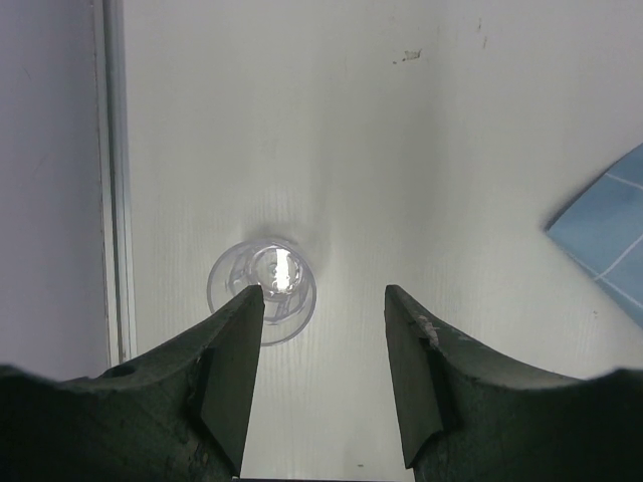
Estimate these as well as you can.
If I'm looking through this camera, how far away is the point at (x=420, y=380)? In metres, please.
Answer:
About 0.091 m.
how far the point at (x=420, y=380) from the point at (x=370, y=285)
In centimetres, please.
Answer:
The distance is about 29.7 cm.
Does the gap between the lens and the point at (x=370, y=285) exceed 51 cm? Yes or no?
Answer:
No.
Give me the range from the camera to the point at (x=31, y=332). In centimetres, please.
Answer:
Somewhere near 33.1 cm.
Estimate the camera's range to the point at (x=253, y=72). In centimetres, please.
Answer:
36.2 cm from the camera.
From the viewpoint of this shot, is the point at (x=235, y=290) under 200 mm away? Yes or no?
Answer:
No.
